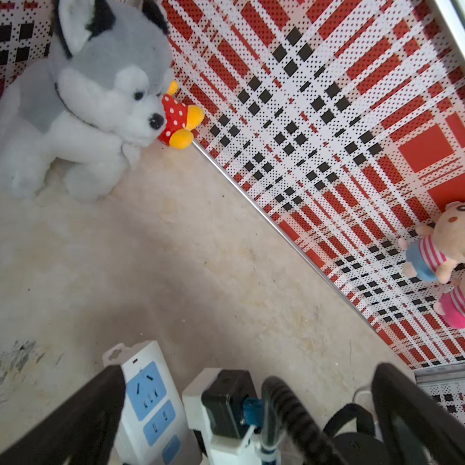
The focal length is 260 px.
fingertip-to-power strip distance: 0.20 metres
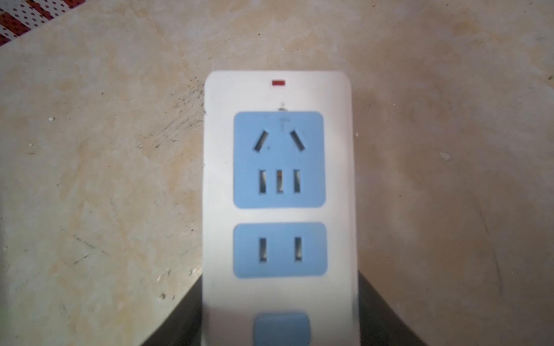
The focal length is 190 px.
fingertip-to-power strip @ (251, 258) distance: 0.04 metres
